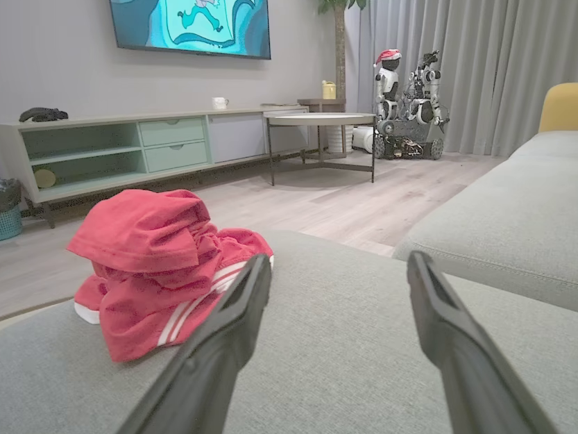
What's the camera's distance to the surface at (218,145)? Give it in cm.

244.8 centimetres

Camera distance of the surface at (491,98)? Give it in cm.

317.5 centimetres

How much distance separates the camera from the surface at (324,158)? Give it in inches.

132.3 inches

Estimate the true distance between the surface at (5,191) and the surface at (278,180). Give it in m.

1.530 metres

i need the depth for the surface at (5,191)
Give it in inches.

69.2 inches

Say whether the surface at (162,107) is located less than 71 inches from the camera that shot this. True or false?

false

